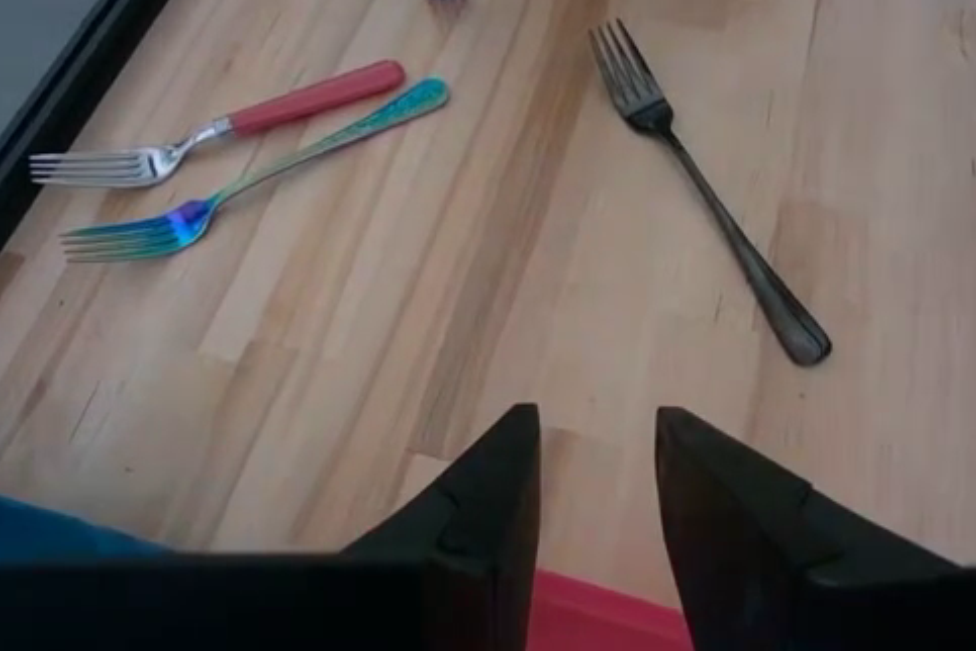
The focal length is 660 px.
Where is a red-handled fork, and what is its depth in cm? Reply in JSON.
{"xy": [138, 168], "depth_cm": 34.8}
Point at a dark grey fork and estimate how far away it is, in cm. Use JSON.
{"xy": [641, 104], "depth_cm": 34.1}
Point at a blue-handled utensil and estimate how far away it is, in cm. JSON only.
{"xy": [156, 235], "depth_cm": 33.0}
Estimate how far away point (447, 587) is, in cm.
3.9
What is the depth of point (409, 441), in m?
0.285
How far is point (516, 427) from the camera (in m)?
0.094
